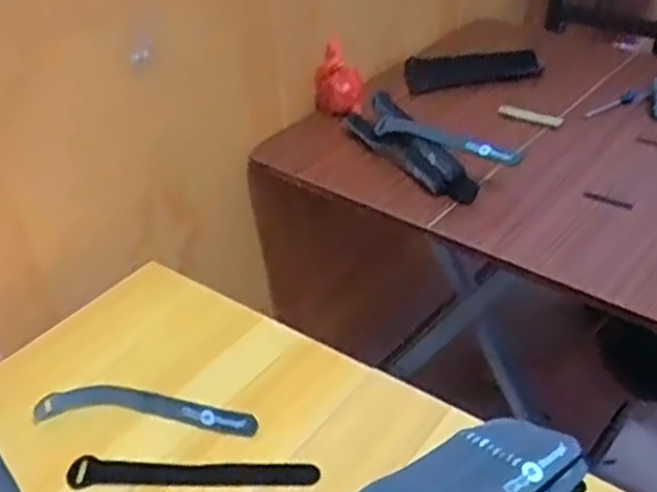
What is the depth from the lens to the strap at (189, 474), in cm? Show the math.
Opposite edges: (66, 474), (318, 469)
Real span across the line of sight ~ 20.0 cm
Span in pixels = sqrt((318 - 66)**2 + (474 - 469)**2) = 252 px
Focal length ~ 750 px
Distance from the camera = focal length * real span / span in pixels = 750 * 20.0 / 252 = 59.5 cm
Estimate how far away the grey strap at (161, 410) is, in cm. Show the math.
Opposite edges: (34, 407), (258, 421)
Real span across the line of sight ~ 19.1 cm
Span in pixels = sqrt((258 - 34)**2 + (421 - 407)**2) = 224 px
Distance from the camera = focal length * real span / span in pixels = 750 * 19.1 / 224 = 64.0 cm
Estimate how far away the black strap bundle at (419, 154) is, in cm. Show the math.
Opposite edges: (371, 100), (474, 199)
Real span across the line of sight ~ 17.1 cm
Span in pixels = sqrt((474 - 371)**2 + (199 - 100)**2) = 143 px
Distance from the camera = focal length * real span / span in pixels = 750 * 17.1 / 143 = 89.7 cm
